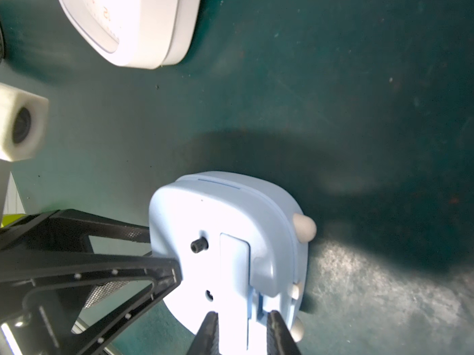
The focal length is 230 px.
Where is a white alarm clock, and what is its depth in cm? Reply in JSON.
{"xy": [137, 30], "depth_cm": 10.9}
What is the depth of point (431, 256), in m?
0.095
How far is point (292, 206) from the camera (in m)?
0.118
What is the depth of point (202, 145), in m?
0.154
